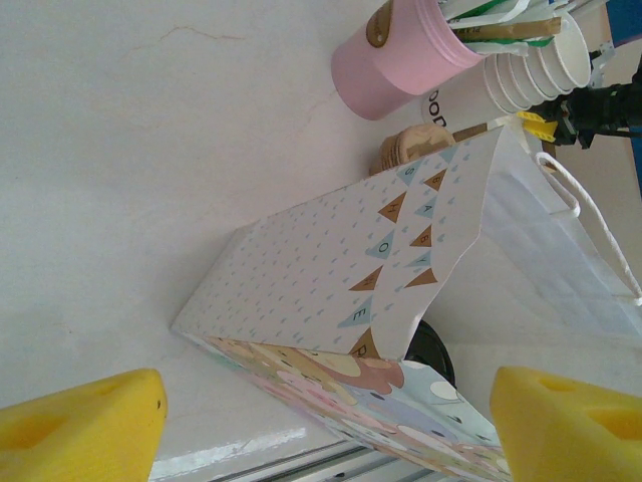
less depth (pixel (313, 191) vs pixel (518, 328)) = Pixel (518, 328).
pixel (245, 34) camera depth = 0.415m.
pixel (397, 374) distance from viewpoint = 0.118m.
Euclidean pixel (397, 374)–pixel (532, 198) = 0.115m.
